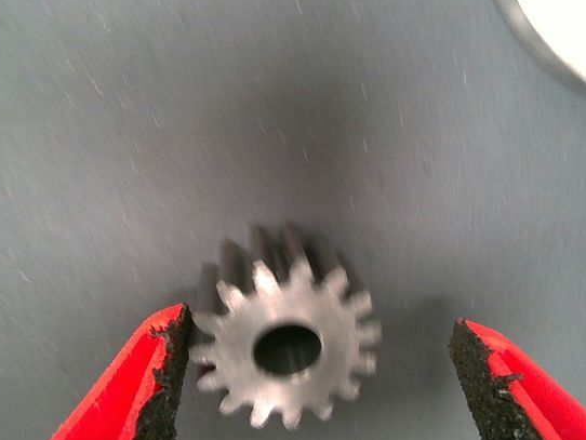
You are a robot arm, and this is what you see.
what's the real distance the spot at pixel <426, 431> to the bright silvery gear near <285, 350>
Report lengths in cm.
7.6 cm
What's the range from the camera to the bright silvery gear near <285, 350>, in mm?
93 mm
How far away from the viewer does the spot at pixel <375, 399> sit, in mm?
130 mm
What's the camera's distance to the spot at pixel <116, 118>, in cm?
9.3 cm
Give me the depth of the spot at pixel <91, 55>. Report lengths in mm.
88 mm
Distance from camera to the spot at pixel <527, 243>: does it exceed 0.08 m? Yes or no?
yes
